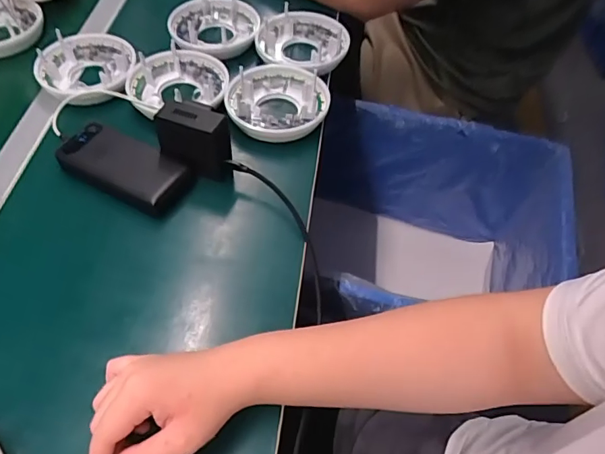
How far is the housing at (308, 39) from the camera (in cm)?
68.4
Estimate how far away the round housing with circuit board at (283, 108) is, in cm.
61.6
